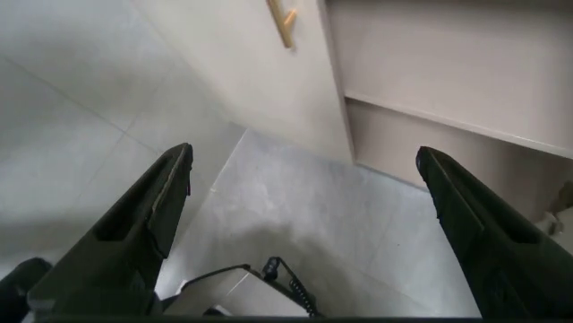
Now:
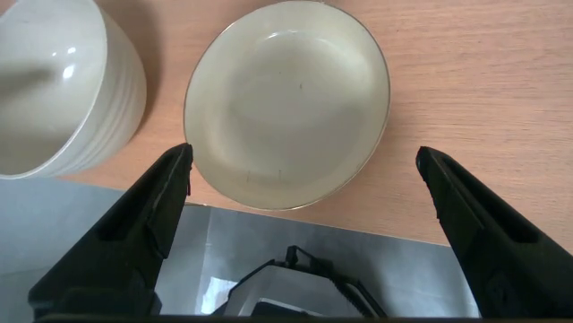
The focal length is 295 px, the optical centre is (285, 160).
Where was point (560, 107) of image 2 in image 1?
out of view
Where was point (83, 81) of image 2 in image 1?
out of view
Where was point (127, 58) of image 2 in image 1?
out of view
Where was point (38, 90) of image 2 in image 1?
out of view
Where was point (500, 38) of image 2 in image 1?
out of view
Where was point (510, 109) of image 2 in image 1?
out of view
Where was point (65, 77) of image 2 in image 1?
out of view
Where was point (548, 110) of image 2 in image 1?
out of view
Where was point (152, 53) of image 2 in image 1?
out of view
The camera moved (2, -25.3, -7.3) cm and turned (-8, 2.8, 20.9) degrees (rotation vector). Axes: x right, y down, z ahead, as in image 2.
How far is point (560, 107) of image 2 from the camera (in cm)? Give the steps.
In image 1: out of view, so can't triangulate
Estimated depth ≈ 15.3 cm
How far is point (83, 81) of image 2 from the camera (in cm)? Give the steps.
In image 1: out of view, so can't triangulate
Estimated depth ≈ 26.7 cm
